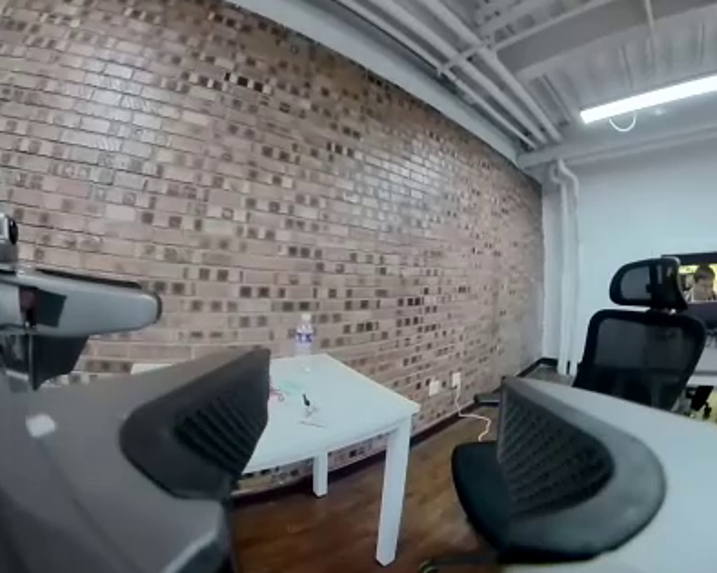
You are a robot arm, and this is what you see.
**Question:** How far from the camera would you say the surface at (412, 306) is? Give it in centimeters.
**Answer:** About 165.0 centimeters from the camera.

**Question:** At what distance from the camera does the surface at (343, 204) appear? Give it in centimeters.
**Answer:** Estimated at 131.7 centimeters.

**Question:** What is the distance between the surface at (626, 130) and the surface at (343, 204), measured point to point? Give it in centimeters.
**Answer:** Just about 271.8 centimeters.

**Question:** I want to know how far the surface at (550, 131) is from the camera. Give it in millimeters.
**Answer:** 1979 millimeters or so.

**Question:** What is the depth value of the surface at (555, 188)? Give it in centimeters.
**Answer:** Around 280.2 centimeters.

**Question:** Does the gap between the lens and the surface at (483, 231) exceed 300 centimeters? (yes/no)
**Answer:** No.

